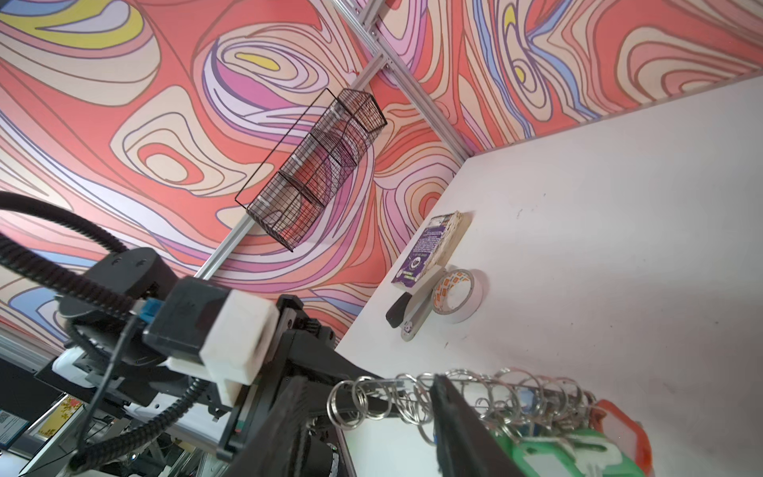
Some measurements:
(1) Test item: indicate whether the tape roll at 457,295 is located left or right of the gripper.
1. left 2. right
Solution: 2. right
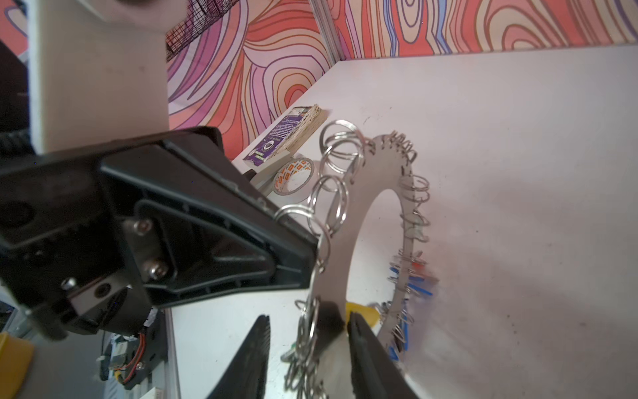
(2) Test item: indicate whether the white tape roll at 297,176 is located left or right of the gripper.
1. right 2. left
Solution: 2. left
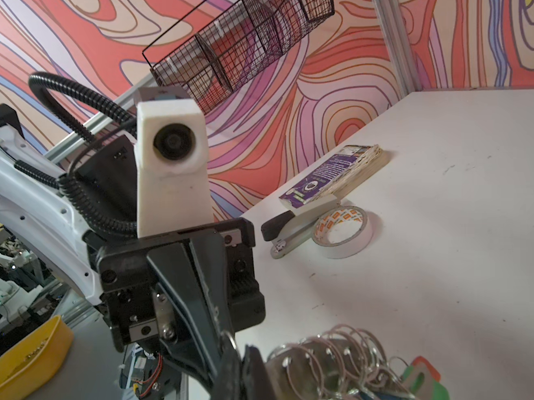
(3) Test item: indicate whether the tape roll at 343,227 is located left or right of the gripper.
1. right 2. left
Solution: 1. right
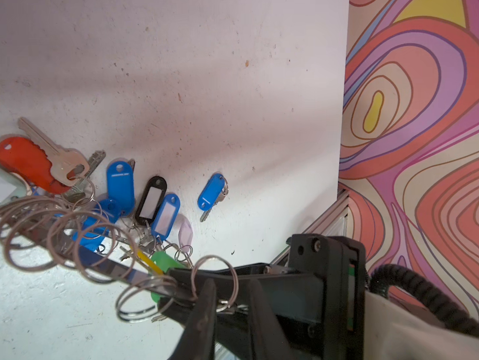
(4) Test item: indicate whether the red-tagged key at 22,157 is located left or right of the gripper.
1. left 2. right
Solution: 1. left
